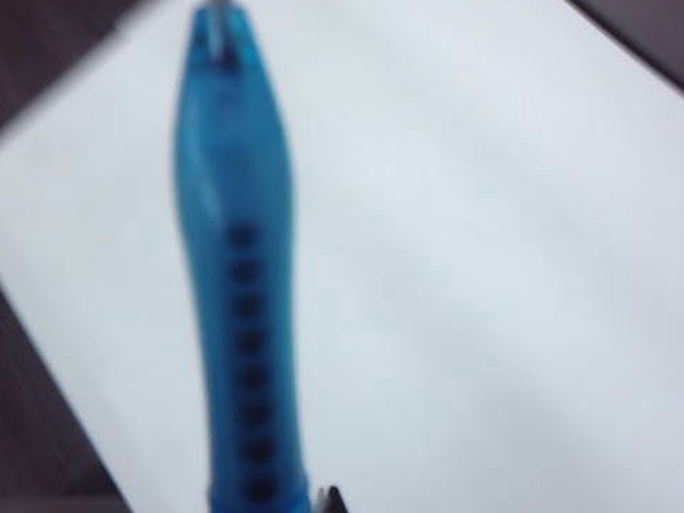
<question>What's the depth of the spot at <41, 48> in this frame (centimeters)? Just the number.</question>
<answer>142.9</answer>
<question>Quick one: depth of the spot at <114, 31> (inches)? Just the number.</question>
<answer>54.7</answer>
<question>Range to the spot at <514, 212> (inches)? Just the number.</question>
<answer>16.4</answer>
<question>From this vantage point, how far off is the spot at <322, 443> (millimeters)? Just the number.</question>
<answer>404</answer>
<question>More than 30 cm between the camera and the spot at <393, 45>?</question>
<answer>yes</answer>
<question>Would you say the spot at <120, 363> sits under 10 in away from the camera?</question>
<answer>no</answer>
